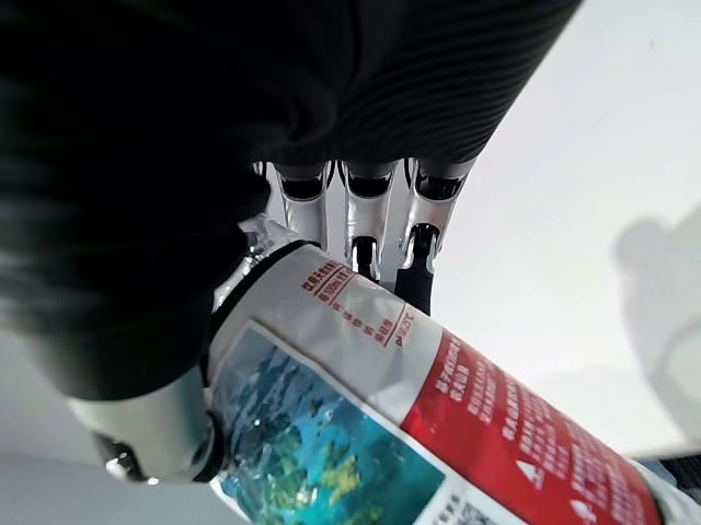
What's the camera depth reading for the surface at (383, 416)? Tell me briefly.
Answer: Roughly 8 cm.
What distance is the bottle at (383, 417) from the camera at? Tell me briefly.
Answer: The bottle at (383, 417) sits about 8 cm away.
the depth at the surface at (481, 148)? Tell me briefly.
Answer: Its depth is about 9 cm.
How far off is the surface at (406, 280) from whoever took this picture? Tell me briefly.
Answer: Around 15 cm.
Distance of the surface at (441, 466) relative to the surface at (310, 385)? Tell me briefly.
Answer: Close to 3 cm.
How far is the surface at (441, 466) from me, looking through this camera? Tell me briefly.
Answer: Around 7 cm.
At what distance from the camera does the surface at (585, 445) appear? Tell me briefly.
Answer: The depth is 9 cm.
